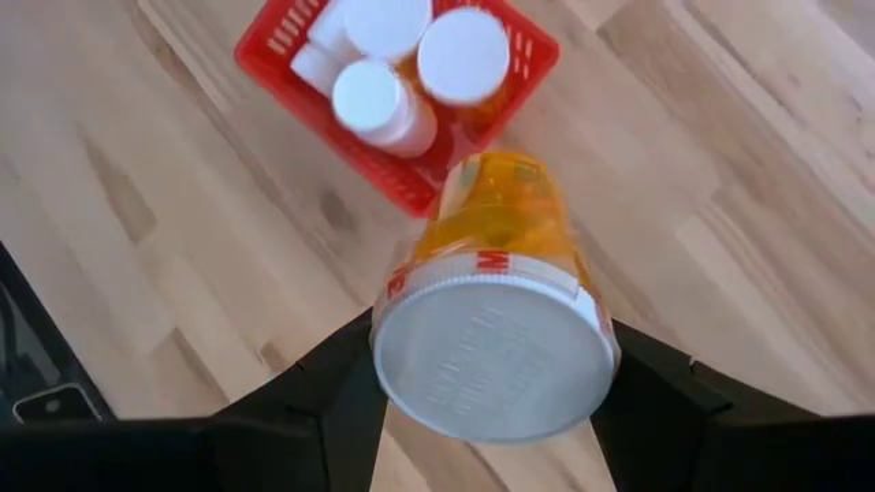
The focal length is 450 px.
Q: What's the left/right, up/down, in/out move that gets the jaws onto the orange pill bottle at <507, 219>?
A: Right 0.2 centimeters; up 2.9 centimeters; back 0.9 centimeters
